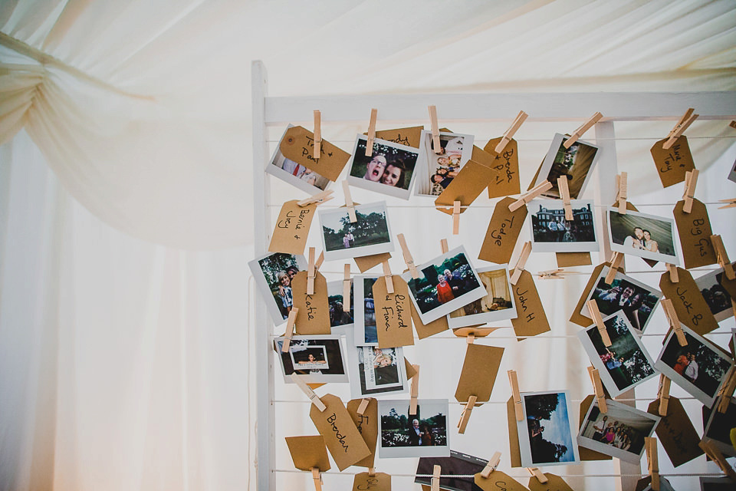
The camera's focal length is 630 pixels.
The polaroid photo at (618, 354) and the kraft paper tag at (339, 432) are 41cm apart.
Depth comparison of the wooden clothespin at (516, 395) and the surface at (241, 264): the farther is the surface at (241, 264).
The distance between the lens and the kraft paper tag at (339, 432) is 89cm.
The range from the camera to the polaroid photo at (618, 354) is 89cm.
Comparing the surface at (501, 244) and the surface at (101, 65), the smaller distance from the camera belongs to the surface at (501, 244).
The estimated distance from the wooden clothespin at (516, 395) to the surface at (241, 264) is 58cm.
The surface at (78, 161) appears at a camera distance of 112cm.
